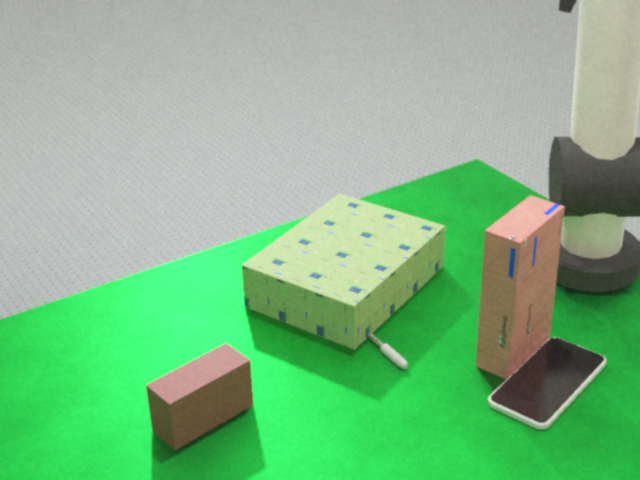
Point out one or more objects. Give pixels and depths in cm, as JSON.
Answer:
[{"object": "phone", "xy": [547, 382], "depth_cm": 113.2}]

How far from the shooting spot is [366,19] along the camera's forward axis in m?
4.424

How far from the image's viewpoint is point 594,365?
1.156 meters

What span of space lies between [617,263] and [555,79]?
2656 mm

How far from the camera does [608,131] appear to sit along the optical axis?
4.004ft

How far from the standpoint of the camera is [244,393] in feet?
3.628

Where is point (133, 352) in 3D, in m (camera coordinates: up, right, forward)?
(-0.130, -0.216, 1.208)

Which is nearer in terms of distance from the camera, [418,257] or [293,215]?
[418,257]

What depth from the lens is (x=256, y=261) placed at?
1256 millimetres

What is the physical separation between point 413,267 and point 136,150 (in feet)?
7.387

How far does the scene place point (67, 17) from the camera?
452.8 centimetres

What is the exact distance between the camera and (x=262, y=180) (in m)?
3.189

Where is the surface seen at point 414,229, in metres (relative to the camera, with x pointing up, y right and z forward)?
(0.013, 0.119, 1.313)

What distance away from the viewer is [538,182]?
314.0cm

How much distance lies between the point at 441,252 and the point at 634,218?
5.810ft

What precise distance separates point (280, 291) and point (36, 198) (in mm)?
2060

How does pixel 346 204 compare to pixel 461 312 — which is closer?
pixel 461 312

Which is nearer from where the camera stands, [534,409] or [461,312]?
[534,409]
